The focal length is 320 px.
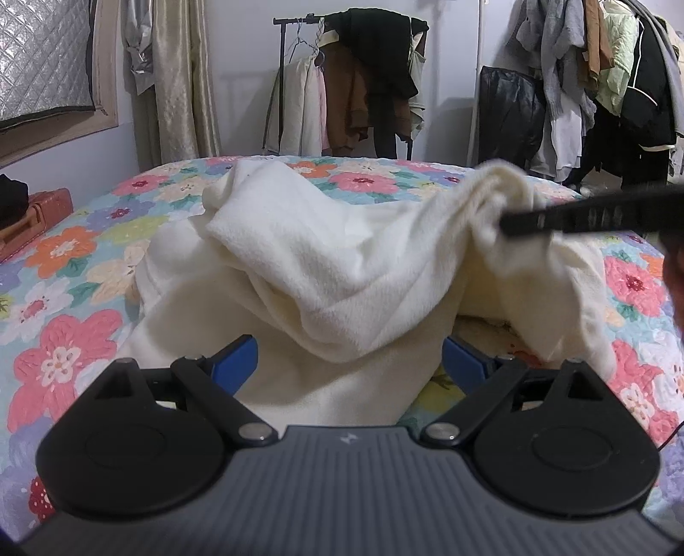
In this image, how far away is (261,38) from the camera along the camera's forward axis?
115.5 cm

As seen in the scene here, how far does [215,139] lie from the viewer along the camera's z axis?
1279 millimetres

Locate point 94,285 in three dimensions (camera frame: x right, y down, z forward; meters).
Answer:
(-0.319, 0.022, 0.308)

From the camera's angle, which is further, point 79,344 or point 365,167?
point 365,167

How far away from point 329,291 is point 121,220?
1.762ft

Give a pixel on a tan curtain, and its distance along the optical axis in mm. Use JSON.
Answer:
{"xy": [179, 86], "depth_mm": 974}

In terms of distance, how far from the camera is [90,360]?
21.2 cm

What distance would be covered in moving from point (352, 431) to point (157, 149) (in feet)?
4.902

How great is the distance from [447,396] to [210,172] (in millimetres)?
748

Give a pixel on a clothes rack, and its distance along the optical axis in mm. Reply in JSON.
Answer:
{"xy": [354, 86], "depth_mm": 1028}

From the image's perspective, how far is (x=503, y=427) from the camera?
0.058 metres

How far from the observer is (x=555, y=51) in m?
0.836

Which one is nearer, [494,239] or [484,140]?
[494,239]

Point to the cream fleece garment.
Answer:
[342, 273]

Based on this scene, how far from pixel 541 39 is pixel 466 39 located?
37.1 cm

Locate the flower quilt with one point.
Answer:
[64,308]

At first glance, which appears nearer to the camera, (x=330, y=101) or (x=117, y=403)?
(x=117, y=403)

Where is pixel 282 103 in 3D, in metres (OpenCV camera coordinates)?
(-0.251, -0.640, 1.103)

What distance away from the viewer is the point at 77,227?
0.448 m

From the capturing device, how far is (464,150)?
1399 mm

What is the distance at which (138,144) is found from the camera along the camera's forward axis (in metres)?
1.140
